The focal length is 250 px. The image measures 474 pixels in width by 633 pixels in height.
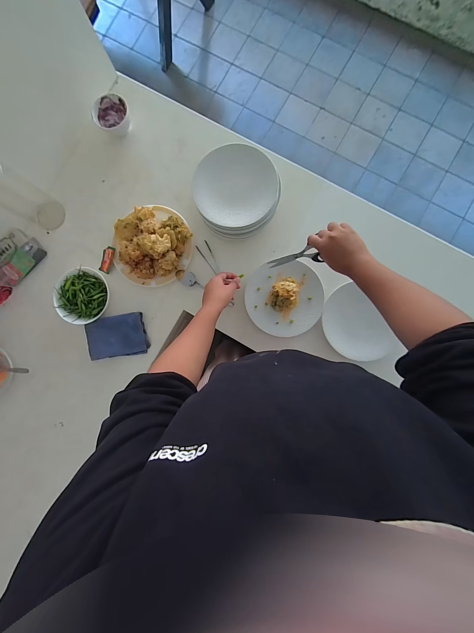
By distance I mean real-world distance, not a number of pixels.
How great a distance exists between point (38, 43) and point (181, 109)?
34.0 cm

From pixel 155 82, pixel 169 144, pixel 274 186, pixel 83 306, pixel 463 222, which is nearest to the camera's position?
pixel 274 186

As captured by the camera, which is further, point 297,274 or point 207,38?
point 207,38

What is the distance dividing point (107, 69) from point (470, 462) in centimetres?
111.1

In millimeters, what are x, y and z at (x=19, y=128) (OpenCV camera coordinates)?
(-550, -473, 624)

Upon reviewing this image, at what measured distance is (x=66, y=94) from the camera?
0.662 meters

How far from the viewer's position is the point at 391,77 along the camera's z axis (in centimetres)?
159.5

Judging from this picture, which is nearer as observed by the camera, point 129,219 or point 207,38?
point 129,219

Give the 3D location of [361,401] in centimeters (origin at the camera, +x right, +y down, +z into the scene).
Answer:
(12.3, 8.4, 24.5)

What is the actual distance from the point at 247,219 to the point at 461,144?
76.85 inches

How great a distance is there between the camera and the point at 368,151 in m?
1.572

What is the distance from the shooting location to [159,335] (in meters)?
0.684

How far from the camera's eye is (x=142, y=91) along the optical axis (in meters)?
0.738

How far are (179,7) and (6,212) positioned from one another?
2.069 metres

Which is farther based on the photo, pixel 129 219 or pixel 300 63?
pixel 300 63

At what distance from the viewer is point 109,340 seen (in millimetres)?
660

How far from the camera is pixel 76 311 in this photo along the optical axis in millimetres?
660

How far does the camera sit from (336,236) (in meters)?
0.498

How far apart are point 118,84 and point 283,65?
1.443 meters

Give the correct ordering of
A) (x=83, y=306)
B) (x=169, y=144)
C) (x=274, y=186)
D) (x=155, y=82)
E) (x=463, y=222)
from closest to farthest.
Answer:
(x=274, y=186), (x=83, y=306), (x=169, y=144), (x=463, y=222), (x=155, y=82)

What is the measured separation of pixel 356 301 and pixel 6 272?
94.1 cm

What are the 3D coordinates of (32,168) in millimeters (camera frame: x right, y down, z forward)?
(-557, -402, 672)

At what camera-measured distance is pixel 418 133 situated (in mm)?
1567
